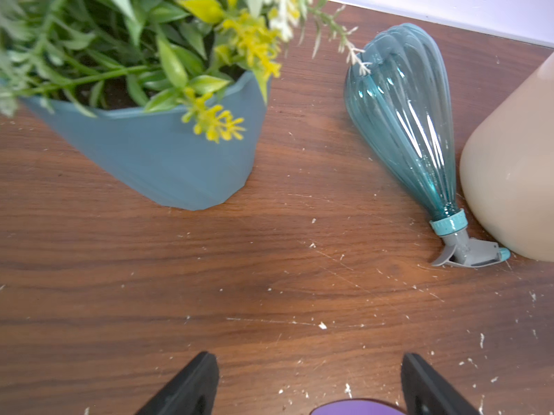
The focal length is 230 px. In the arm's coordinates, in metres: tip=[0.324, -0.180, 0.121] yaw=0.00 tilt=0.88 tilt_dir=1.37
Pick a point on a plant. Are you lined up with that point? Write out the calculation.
Plant: at (55, 49)
Spot straight below the gripper: (275, 341)
Error right in the picture ≈ -0.096 m
Error up in the picture ≈ 0.092 m
Picture right, in the arm's axes = (cos(yaw), sin(yaw)) = (cos(0.00), sin(0.00)) = (1.000, 0.000)
Picture up, in the arm's axes = (-sin(yaw), cos(yaw)) = (0.000, 1.000)
Move = error right × picture right + error up × picture up = -0.096 × (1.000, 0.000) + 0.092 × (0.000, 1.000) = (-0.096, 0.092) m
Target = tip + move = (0.324, -0.180) + (-0.096, 0.092) = (0.228, -0.088) m
Distance to move = √((-0.096)² + 0.092²) = 0.133 m
Lined up (within 0.02 m)? 0.133 ≥ 0.02, so no
